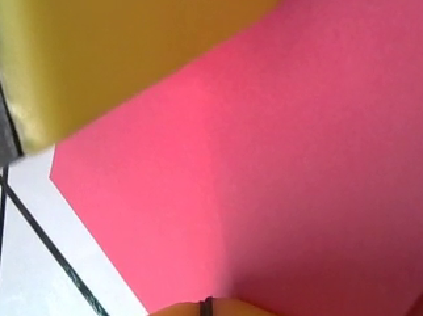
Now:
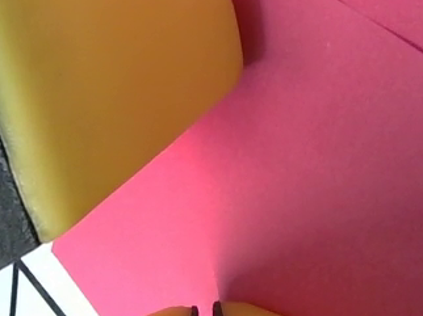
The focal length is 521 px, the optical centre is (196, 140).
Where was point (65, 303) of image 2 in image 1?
[47, 224]
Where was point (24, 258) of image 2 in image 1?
[11, 184]
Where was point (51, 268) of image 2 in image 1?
[36, 190]
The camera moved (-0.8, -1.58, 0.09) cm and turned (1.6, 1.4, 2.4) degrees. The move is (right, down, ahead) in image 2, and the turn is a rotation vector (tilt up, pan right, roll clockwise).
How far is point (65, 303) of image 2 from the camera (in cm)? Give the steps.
Match in image 1: (47, 224)
Lens distortion: small
With the camera's turn undone = (47, 224) rotated by (-1.6, -1.4, -2.4) degrees = (36, 246)
Parallax in y = 246 - 303 = -57 px
Pixels from centre = 246 - 140 = 106 px
Depth = (focal length · move down - pixels from centre · move ahead) / parallax = (521 · (-1.58) - 106 · 0.09) / (-57) = (-823.18 - 9.54) / (-57) = -832.72 / (-57) = 14.6 cm
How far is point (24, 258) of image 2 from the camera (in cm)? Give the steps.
Match in image 1: (11, 184)
Lens distortion: small
With the camera's turn undone = (11, 184) rotated by (-1.6, -1.4, -2.4) degrees = (-2, 207)
Parallax in y = 207 - 258 = -51 px
Pixels from centre = 207 - 140 = 67 px
Depth = (focal length · move down - pixels from centre · move ahead) / parallax = (521 · (-1.58) - 67 · 0.09) / (-51) = (-823.18 - 6.03) / (-51) = -829.21 / (-51) = 16.3 cm
